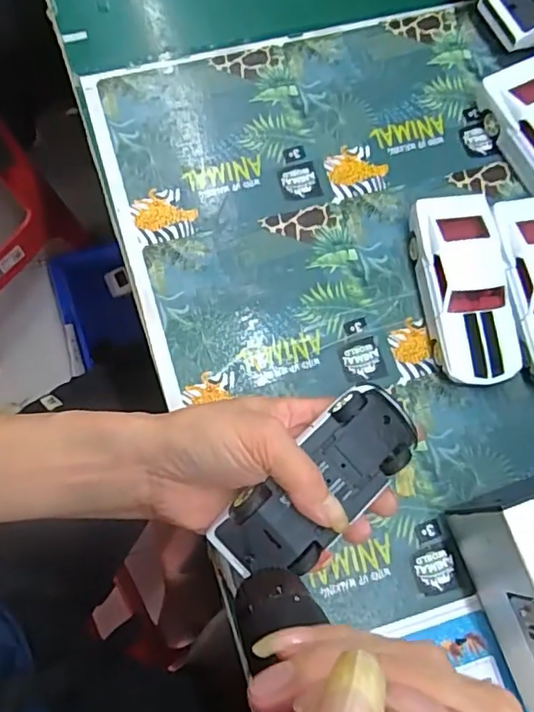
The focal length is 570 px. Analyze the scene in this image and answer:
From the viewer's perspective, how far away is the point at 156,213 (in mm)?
410

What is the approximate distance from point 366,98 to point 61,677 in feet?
1.656

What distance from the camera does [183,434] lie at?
28.9 cm

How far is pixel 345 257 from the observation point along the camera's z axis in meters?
0.410

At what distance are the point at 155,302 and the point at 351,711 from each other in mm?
315

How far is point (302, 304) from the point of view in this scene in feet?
1.296

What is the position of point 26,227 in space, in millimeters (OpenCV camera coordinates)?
(-398, -210, 946)

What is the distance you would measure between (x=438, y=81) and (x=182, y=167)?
210mm

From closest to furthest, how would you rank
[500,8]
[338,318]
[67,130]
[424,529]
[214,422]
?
[214,422], [424,529], [338,318], [500,8], [67,130]

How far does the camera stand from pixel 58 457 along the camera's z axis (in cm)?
30.6

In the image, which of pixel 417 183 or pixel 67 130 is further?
pixel 67 130

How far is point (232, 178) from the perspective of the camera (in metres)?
0.423

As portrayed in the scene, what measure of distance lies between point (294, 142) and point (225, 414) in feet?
0.771

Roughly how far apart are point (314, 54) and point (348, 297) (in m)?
0.203

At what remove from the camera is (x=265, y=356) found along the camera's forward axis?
0.384 metres

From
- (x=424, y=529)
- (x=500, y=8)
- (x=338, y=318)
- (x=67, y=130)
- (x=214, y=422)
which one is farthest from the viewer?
(x=67, y=130)

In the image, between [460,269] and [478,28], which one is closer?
[460,269]

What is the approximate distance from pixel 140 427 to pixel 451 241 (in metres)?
0.231

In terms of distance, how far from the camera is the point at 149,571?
3.071 ft

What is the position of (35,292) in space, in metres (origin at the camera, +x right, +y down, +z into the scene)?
(-0.476, -0.127, 1.165)

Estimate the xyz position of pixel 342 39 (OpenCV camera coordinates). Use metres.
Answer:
(0.059, -0.247, 0.464)

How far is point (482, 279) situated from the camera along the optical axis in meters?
0.376

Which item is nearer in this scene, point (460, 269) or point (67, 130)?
point (460, 269)
